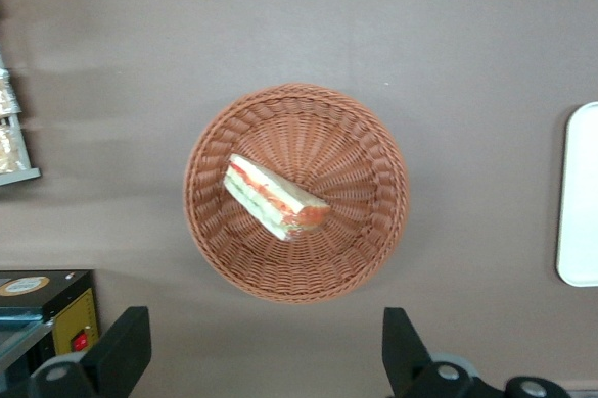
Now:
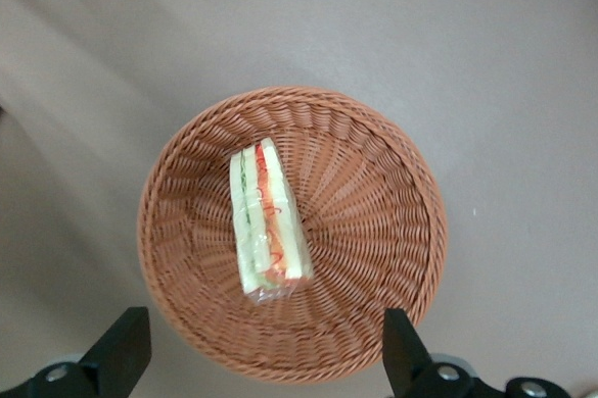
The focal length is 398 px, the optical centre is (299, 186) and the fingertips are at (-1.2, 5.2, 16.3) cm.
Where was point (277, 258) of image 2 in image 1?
[283, 208]
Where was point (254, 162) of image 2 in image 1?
[235, 173]
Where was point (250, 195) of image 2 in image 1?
[247, 191]
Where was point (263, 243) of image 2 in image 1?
[270, 207]
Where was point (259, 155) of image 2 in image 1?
[235, 168]
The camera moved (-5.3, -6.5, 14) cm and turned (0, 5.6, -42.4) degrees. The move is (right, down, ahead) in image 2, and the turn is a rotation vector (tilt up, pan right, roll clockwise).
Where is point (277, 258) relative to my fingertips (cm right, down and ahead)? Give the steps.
In image 1: (283, 208)
Lens distortion: small
With the camera's turn undone = (283, 208) rotated by (0, -5.6, 42.4) degrees = (236, 178)
Disparity in y = 178 − 258 = -80 px
Pixels from centre = 178 − 186 = -8 px
Depth = (focal length × move down − pixels from centre × move ahead) / disparity = (398 × (-6.5) − (-8) × 14) / (-80) = (-2587 − (-112)) / (-80) = -2475 / (-80) = 30.9 cm
Right of the camera = (x − centre x) × depth / focal length = (277 − 299) × 30.9 / 398 = -1.7 cm
Down from the camera = (y − centre y) × depth / focal length = (258 − 186) × 30.9 / 398 = 5.6 cm
From the fingertips = (right, down, depth) − fingertips = (-1.7, 5.6, 30.9) − (-1.2, 5.2, 16.3) = (-0.5, 0.4, 14.6) cm
Between the fingers? no
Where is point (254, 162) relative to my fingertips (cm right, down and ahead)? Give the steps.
In image 1: (235, 173)
Lens distortion: small
With the camera's turn undone = (235, 173) rotated by (0, -5.6, 42.4) degrees = (224, 118)
Disparity in y = 118 − 162 = -44 px
Pixels from centre = 118 − 186 = -68 px
Depth = (focal length × move down − pixels from centre × move ahead) / disparity = (398 × (-6.5) − (-68) × 14) / (-44) = (-2587 − (-952)) / (-44) = -1635 / (-44) = 37.2 cm
Right of the camera = (x − centre x) × depth / focal length = (254 − 299) × 37.2 / 398 = -4.2 cm
Down from the camera = (y − centre y) × depth / focal length = (162 − 186) × 37.2 / 398 = -2.2 cm
From the fingertips = (right, down, depth) − fingertips = (-4.2, -2.2, 37.2) − (-1.2, 5.2, 16.3) = (-3.0, -7.4, 20.9) cm
Between the fingers? no
